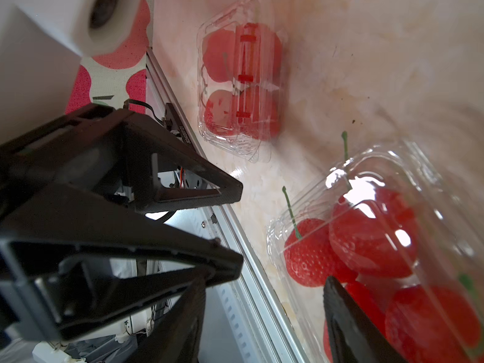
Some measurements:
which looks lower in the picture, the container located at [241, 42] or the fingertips The fingertips are lower in the picture.
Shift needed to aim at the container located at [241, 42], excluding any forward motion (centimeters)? 1.5cm left and 10.0cm up to line up with the container located at [241, 42].
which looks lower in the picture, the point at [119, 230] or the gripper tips In the picture, the gripper tips appear lower than the point at [119, 230].
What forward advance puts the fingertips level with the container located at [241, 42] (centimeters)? 10.5cm ahead.
